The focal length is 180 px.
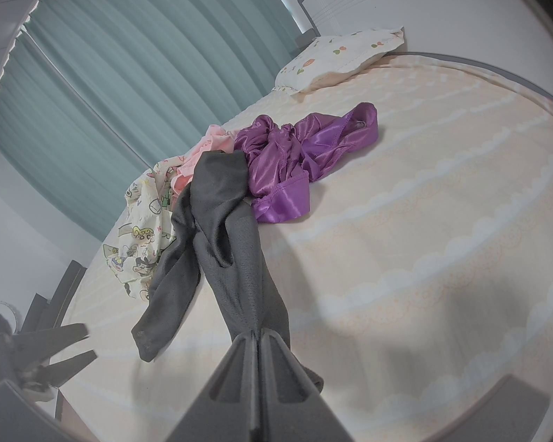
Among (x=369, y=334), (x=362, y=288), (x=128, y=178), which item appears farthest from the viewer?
(x=128, y=178)

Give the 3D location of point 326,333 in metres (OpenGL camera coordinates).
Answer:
(0.036, -0.077, -0.110)

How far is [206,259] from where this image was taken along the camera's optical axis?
0.18 metres

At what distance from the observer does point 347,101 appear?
359 millimetres

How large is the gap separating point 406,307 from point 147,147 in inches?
75.80

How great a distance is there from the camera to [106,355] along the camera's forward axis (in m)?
0.19

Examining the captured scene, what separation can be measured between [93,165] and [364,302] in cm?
236.7

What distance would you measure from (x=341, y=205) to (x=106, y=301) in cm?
57.7

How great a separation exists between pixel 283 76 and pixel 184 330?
102.9 centimetres

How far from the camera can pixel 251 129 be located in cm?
29.4

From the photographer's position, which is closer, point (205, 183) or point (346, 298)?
point (346, 298)

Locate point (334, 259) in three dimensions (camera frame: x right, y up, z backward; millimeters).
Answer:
(49, -31, -148)

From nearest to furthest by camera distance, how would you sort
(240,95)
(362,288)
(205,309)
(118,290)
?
(362,288) → (205,309) → (118,290) → (240,95)

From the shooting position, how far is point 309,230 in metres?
0.18

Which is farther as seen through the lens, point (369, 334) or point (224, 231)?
point (224, 231)

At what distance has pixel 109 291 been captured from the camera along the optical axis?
350 mm

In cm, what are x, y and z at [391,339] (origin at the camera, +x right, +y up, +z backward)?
(7.4, -7.0, -8.9)

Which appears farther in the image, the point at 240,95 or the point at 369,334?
the point at 240,95

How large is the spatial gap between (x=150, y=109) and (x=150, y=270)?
5.248ft

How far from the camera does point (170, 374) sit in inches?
5.15

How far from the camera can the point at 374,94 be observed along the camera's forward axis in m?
0.33

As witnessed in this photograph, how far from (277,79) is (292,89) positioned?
1.368ft

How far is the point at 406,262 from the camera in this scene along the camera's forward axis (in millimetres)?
117
